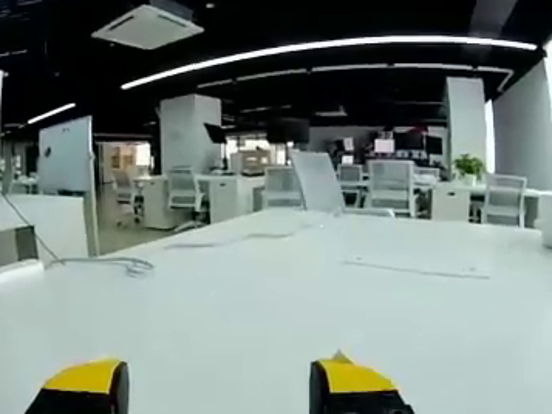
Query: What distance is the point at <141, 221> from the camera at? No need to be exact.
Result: Roughly 456 centimetres from the viewpoint.
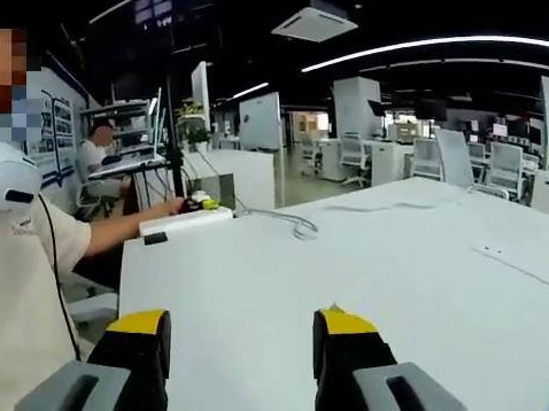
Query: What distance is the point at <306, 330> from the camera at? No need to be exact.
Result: Roughly 24 centimetres from the viewpoint.
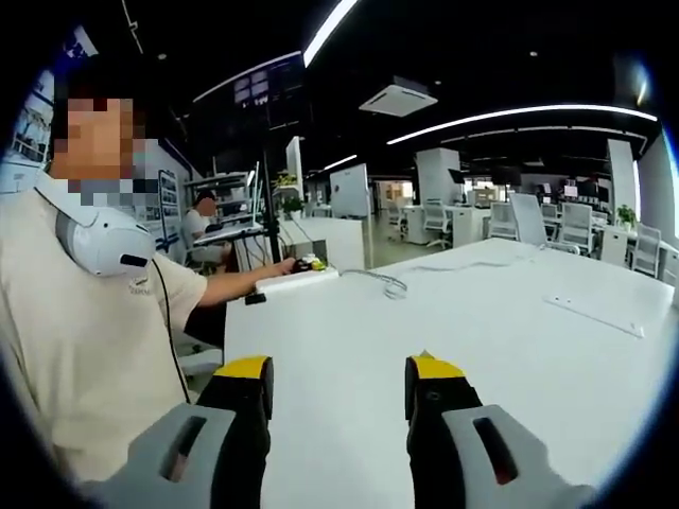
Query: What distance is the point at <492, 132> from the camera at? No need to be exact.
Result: Roughly 378 centimetres from the viewpoint.
